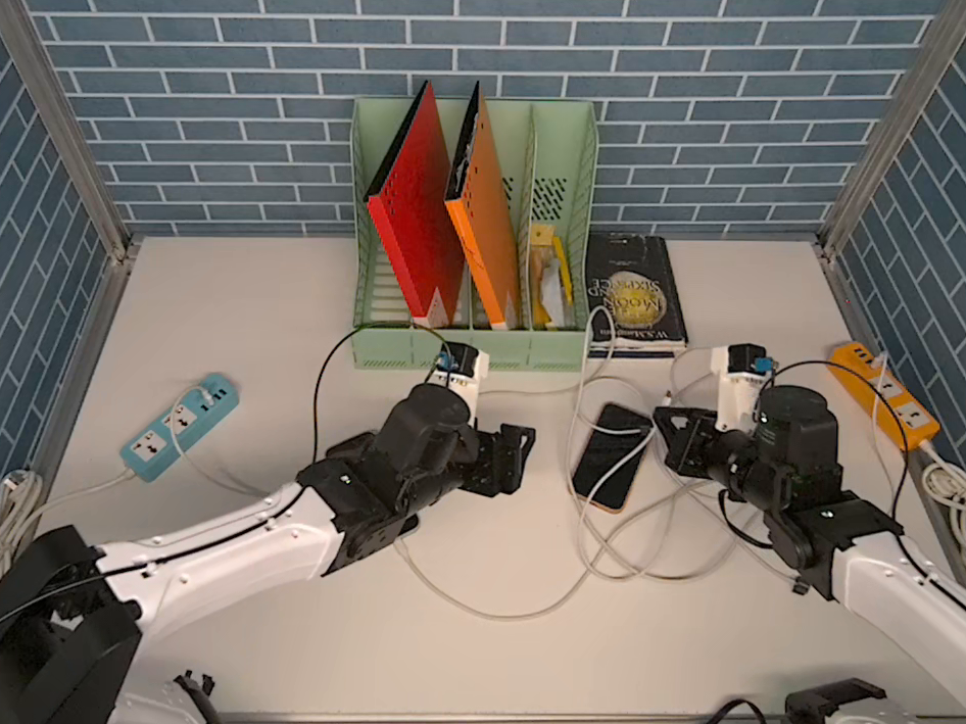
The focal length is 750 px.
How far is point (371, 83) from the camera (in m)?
1.047
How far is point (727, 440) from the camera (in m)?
0.753
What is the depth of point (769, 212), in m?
1.251
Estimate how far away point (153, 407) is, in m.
1.027
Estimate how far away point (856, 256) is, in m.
1.226
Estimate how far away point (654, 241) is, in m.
1.204
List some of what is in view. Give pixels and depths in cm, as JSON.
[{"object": "red box folder", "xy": [413, 208], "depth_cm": 86.0}, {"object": "yellow packet in organizer", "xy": [550, 282], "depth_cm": 111.9}, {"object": "orange box folder", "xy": [477, 200], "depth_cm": 91.1}, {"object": "teal power strip", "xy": [151, 449], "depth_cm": 95.5}, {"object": "black book with gold moon", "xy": [629, 277], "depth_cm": 115.2}]
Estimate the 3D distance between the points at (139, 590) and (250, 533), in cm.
8.7
